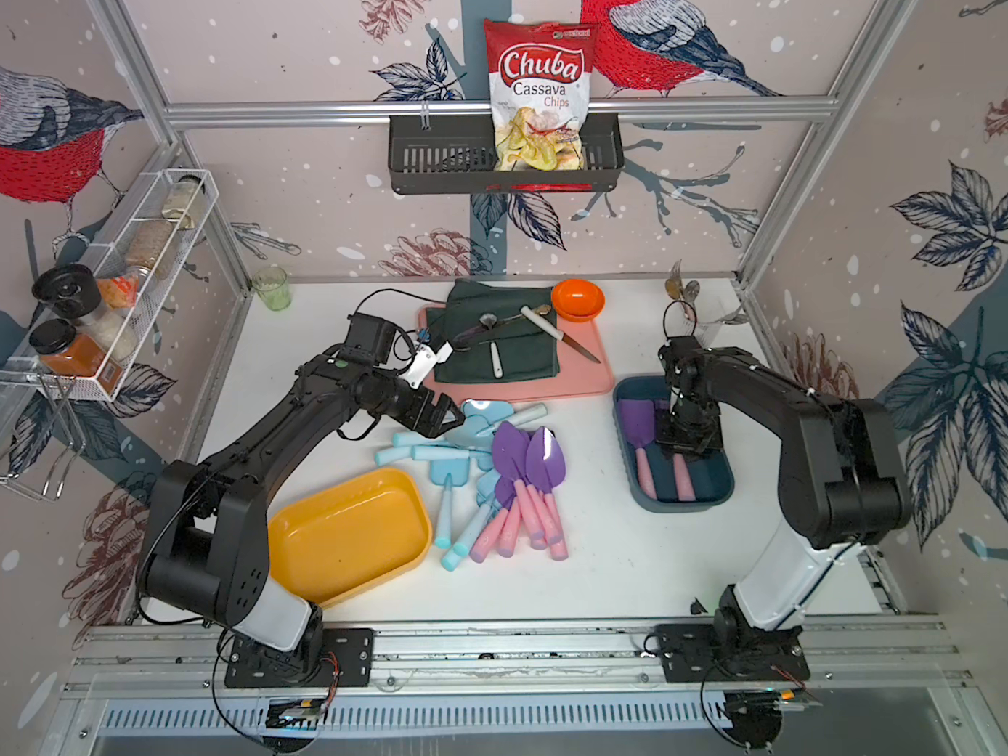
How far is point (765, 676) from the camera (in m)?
0.73
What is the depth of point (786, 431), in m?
0.53
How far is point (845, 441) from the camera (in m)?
0.54
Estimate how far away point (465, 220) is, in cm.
117.1
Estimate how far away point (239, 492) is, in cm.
44.7
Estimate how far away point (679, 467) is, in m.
0.91
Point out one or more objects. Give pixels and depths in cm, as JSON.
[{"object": "dark green cloth", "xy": [510, 330], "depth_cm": 112.6}, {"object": "small green glass", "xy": [270, 282], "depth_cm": 118.6}, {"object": "dark metal spoon", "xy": [486, 320], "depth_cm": 115.2}, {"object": "white handled knife", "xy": [546, 327], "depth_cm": 112.0}, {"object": "orange bowl", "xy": [572, 299], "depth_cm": 112.9}, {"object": "clear cup with utensils", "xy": [687, 293], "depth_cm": 102.9}]
